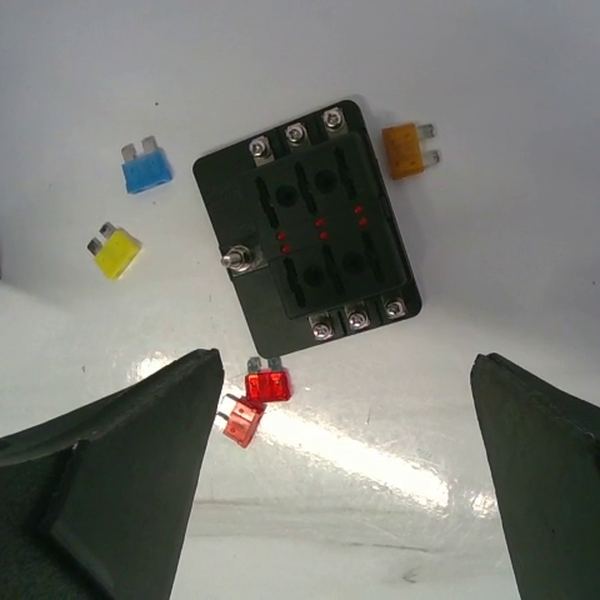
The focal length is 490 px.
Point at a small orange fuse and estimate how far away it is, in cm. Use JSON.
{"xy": [404, 140], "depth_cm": 18.1}
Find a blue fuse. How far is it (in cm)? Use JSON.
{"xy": [145, 171], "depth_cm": 19.9}
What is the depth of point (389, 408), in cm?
20.4
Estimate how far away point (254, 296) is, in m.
0.199
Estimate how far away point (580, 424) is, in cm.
8.9
